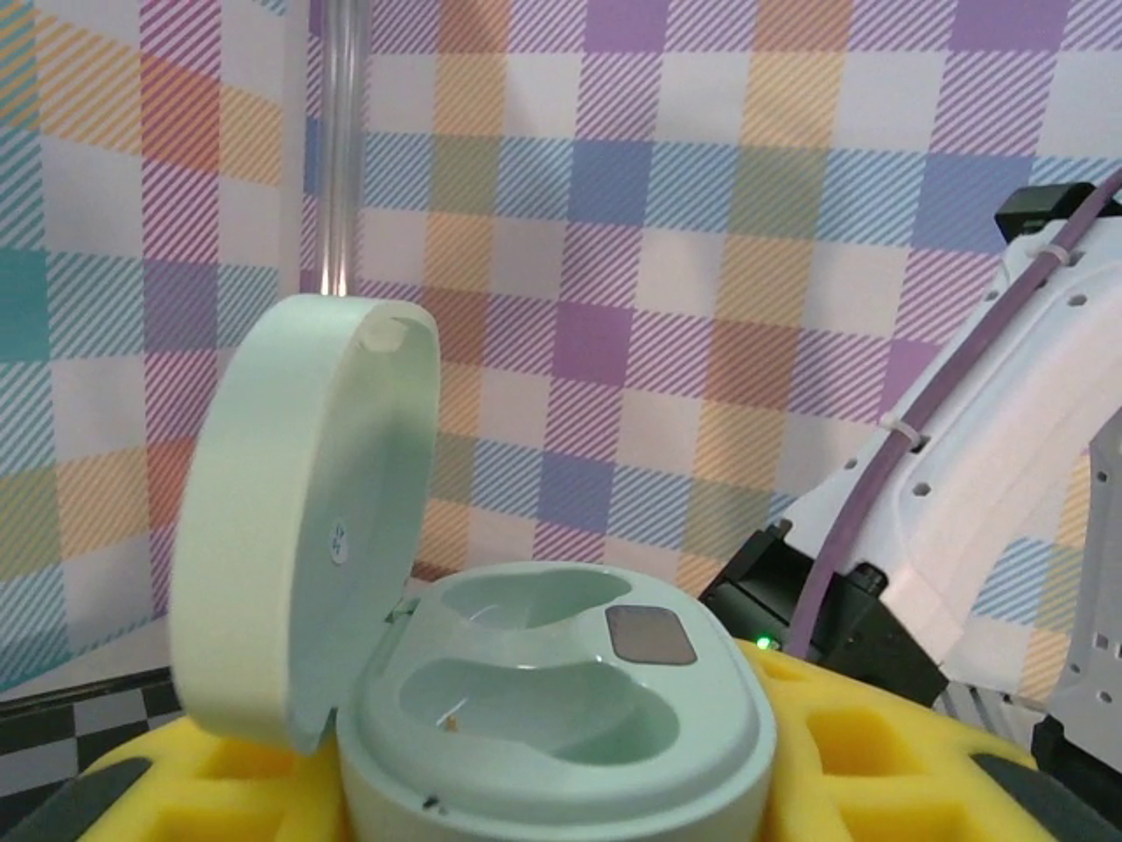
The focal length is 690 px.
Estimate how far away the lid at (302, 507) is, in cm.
5.8
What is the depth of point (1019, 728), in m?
0.63
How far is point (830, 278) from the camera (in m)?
0.69
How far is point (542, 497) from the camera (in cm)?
83.2
